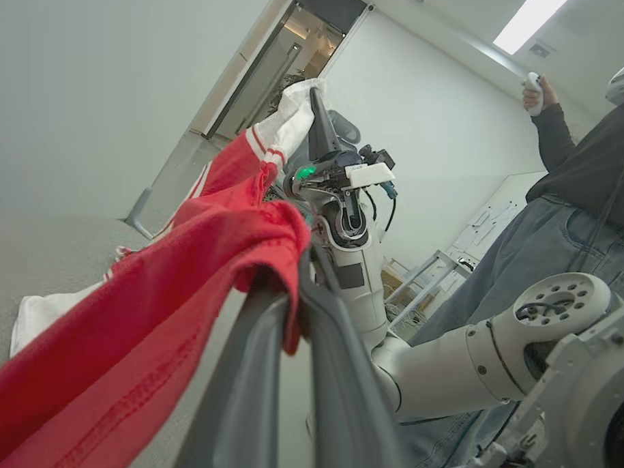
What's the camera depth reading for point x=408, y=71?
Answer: around 3.17 meters
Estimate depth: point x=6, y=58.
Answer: around 0.57 meters
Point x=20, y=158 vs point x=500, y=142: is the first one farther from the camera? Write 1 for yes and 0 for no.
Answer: 0
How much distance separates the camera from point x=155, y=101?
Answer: around 0.99 meters
